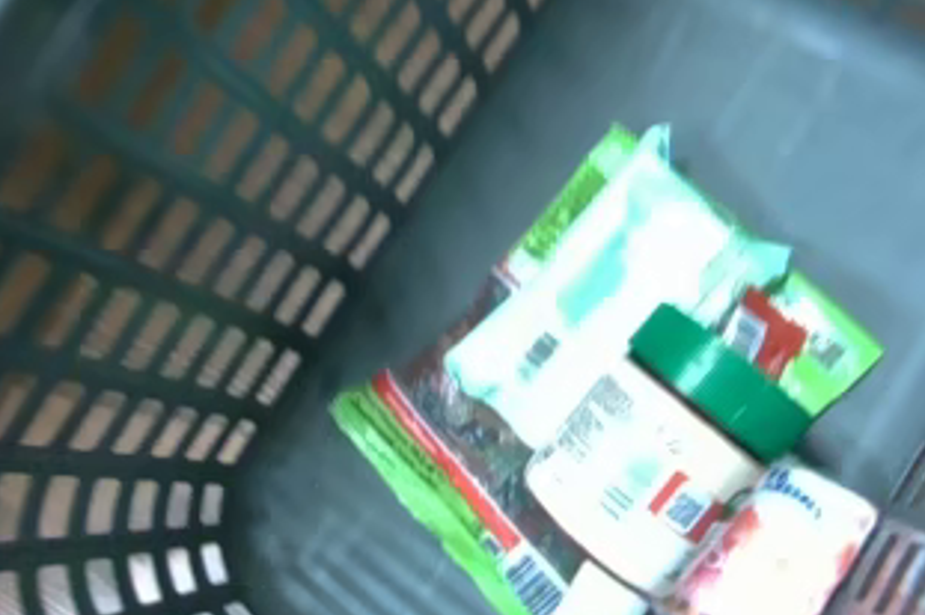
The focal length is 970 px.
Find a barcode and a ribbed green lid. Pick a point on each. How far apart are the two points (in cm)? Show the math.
Barcode: at (530, 574), depth ≈ 37.8 cm
Ribbed green lid: at (682, 352), depth ≈ 32.4 cm
Difference across the image ≈ 10.6 cm
Depth difference = 37.8 − 32.4 = 5.4 cm
Distance = √(difference across the image² + depth difference²) = √(10.6² + 5.4²) = 11.9 cm
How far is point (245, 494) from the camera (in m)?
0.435
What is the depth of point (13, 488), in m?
0.320
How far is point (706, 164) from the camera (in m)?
0.424
